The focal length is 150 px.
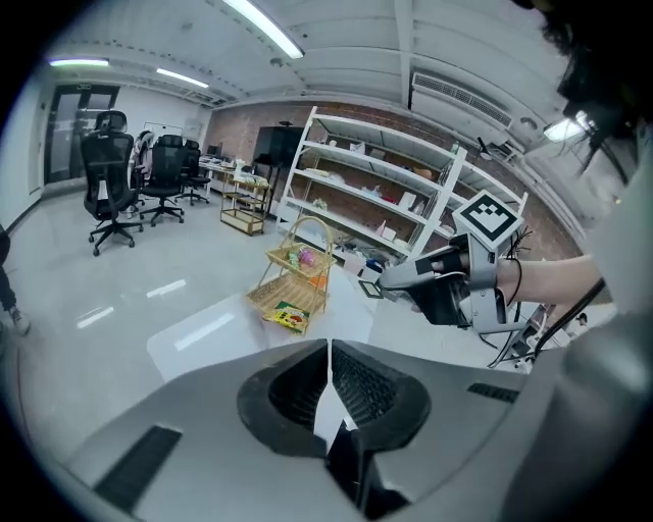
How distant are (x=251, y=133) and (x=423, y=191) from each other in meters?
3.88

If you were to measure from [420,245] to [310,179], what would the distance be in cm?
209.6

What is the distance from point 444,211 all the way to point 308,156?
245.1 cm

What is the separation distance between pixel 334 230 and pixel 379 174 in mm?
1166

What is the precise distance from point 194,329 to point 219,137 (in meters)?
5.47

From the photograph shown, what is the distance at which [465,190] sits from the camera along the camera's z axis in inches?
66.23

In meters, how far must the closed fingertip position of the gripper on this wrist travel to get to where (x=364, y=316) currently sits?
0.62

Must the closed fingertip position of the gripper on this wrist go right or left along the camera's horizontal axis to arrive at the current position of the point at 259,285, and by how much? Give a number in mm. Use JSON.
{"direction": "left", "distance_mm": 255}

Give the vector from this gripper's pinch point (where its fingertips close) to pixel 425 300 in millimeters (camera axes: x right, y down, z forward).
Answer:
(126, -3, 81)

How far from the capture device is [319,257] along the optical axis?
1.824 ft

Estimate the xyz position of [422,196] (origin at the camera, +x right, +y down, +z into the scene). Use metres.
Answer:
(1.378, -1.000, 1.957)

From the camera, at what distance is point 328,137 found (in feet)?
7.25

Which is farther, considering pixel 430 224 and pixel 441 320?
pixel 430 224

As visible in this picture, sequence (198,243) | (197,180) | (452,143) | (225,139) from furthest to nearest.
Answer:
1. (225,139)
2. (197,180)
3. (452,143)
4. (198,243)

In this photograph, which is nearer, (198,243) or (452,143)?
(198,243)

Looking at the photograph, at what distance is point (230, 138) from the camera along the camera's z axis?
299.3cm

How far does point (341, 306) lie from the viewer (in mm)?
688

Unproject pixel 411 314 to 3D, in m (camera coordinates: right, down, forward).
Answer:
(1.002, 0.617, 1.695)

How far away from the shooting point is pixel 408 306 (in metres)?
1.84

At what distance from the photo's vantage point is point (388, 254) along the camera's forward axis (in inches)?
94.48

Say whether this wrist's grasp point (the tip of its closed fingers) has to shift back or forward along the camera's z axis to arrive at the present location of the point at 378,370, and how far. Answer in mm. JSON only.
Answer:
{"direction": "back", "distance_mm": 42}

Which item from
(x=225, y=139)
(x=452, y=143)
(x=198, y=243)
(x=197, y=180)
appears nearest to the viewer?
(x=198, y=243)

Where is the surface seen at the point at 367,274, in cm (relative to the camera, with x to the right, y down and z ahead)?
(46.0, 12.9, 179.8)

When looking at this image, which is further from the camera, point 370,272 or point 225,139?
point 225,139

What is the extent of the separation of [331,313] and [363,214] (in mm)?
2133

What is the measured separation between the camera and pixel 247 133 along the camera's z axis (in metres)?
2.79

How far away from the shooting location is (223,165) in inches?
109.01
